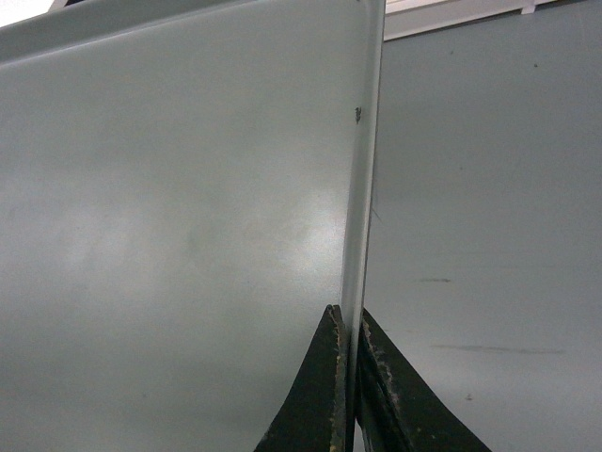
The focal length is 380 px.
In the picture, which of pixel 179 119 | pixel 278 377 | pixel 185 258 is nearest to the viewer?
pixel 278 377

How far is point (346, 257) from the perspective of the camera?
4.18 inches

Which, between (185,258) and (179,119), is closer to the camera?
(185,258)

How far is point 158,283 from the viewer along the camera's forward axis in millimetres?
132

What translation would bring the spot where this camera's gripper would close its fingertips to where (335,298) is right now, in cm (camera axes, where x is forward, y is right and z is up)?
(0.3, -0.2, 0.5)

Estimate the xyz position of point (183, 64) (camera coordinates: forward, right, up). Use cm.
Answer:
(16.9, -5.6, 7.6)

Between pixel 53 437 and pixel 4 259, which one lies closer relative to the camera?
pixel 53 437

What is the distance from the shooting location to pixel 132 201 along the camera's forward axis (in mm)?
150

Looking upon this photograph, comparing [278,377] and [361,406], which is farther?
[278,377]

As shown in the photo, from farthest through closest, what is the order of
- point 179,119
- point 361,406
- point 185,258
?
point 179,119 > point 185,258 > point 361,406

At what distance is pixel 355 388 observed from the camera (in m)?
0.084

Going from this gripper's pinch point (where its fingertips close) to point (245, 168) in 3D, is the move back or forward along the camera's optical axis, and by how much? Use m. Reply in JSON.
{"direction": "forward", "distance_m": 0.038}

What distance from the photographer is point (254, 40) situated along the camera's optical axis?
6.41 inches

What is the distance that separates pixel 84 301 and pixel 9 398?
0.044m

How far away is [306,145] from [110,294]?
3.53 inches

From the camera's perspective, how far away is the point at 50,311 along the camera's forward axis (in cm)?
14.3

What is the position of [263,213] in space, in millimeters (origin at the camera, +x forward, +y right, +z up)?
(129, -15, 6)

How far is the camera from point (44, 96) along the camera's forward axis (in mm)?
191

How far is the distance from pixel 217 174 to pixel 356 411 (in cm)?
9.5

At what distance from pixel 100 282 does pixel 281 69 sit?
10.9 cm

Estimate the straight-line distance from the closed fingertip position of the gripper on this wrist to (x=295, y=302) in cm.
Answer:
1.6

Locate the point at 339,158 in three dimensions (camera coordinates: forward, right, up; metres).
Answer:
(0.125, 0.010, 0.024)

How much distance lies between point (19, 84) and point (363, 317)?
0.726 ft

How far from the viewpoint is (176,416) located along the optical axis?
114 millimetres

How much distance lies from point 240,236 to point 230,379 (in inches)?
1.80

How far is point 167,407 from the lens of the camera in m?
0.116

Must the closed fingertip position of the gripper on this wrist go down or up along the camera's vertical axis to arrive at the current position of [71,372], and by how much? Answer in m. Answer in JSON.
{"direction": "down", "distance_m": 0.026}
